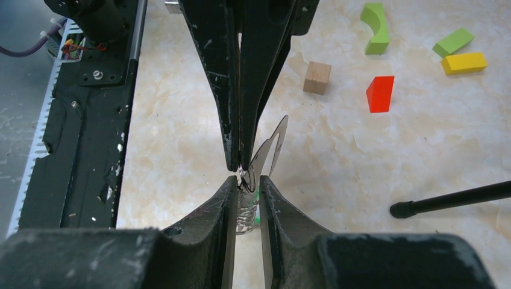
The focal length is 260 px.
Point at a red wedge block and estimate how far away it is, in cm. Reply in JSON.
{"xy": [381, 93], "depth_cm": 34.0}
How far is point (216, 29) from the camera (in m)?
0.093
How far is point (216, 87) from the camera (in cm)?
10.7
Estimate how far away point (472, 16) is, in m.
0.402
